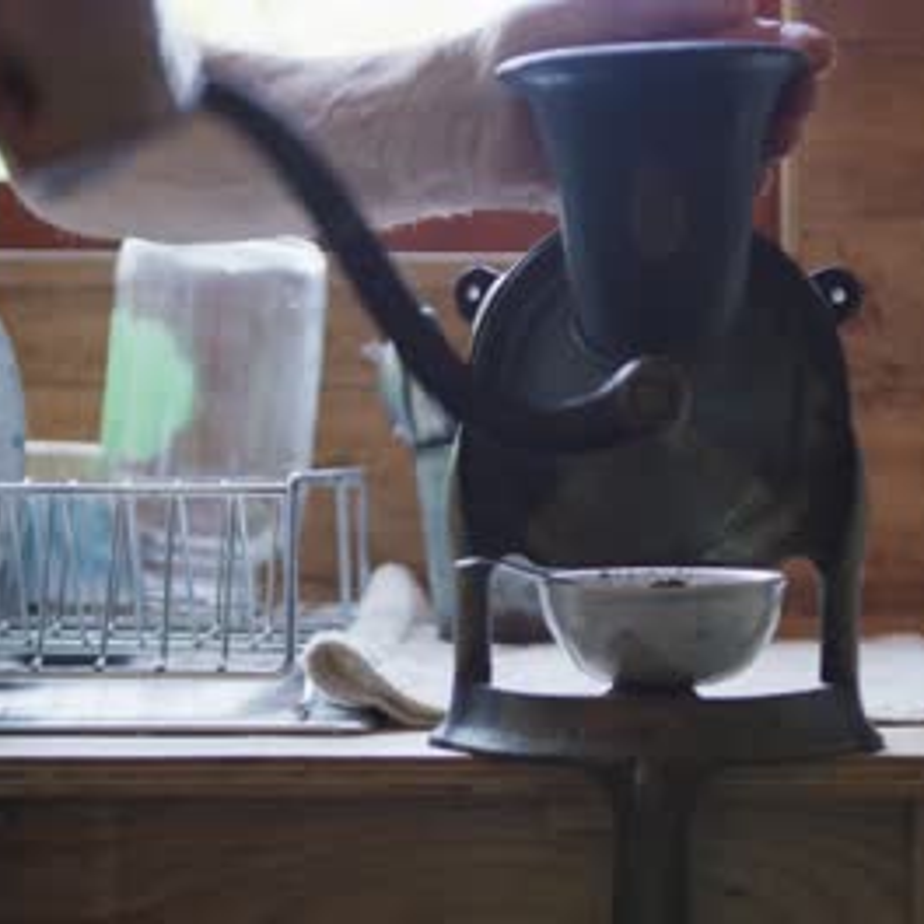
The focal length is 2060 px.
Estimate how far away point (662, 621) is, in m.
0.810
